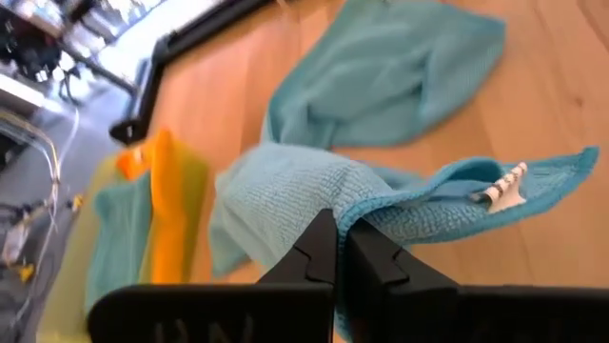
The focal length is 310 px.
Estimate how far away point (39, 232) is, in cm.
282.1
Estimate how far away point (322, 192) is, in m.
0.116
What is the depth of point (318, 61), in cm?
40.3
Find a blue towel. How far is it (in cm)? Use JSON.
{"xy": [401, 61], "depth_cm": 31.2}
